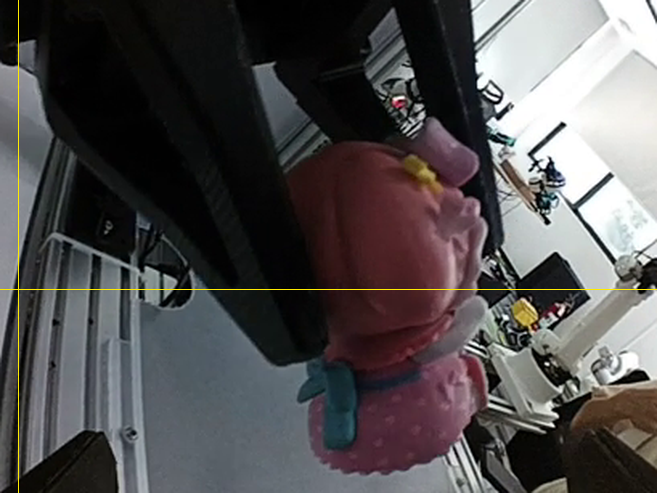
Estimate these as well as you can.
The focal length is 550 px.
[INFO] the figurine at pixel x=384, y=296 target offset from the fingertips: Right by 0.01 meters, then up by 0.04 meters, then forward by 0.00 meters
